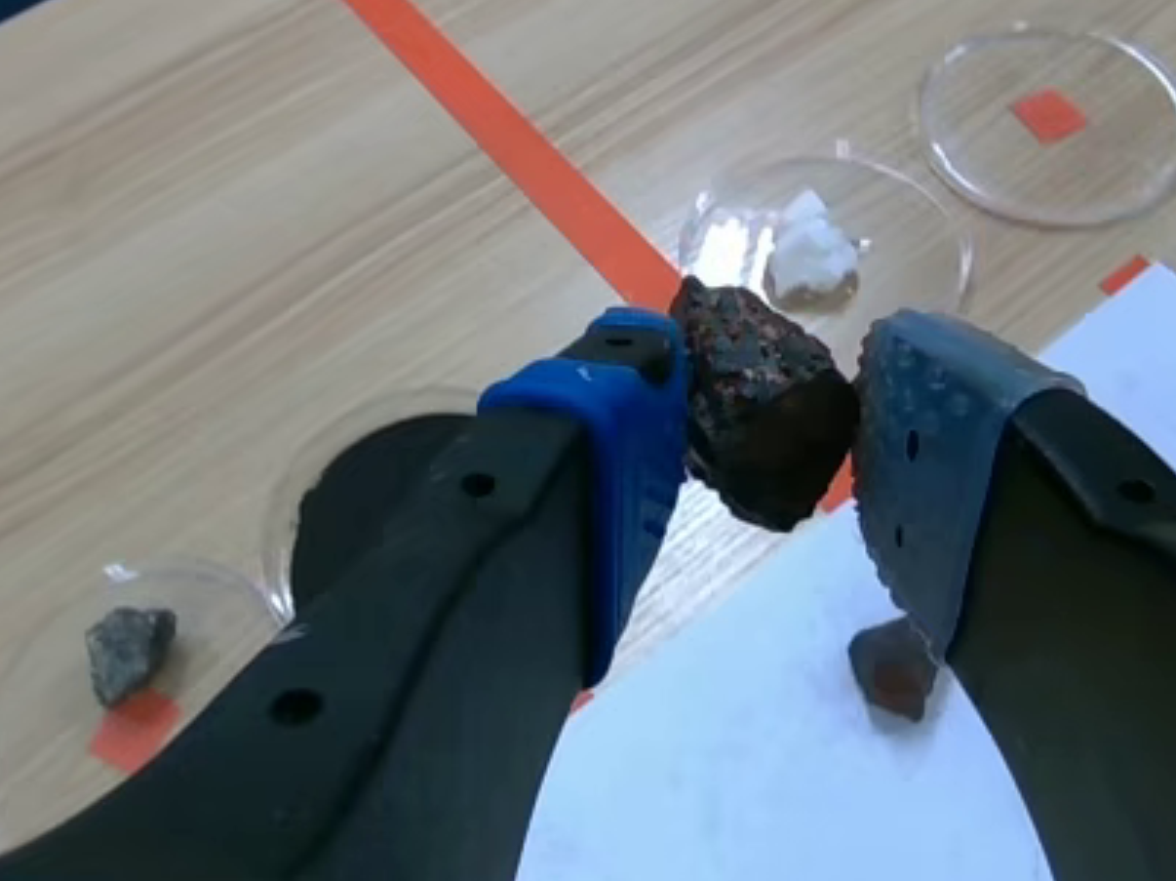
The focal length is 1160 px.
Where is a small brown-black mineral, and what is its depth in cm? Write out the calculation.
Position in the image: (770, 402)
Edges: (693, 473), (797, 328)
Span in the image = √((797 − 693)² + (473 − 328)²) = 178 px
True span ≈ 2.4 cm
Distance = focal length × true span ÷ span in the image = 1160 × 2.4 ÷ 178 = 15.6 cm
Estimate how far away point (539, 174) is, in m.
0.407
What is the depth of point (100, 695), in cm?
30.3
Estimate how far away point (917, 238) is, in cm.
37.6
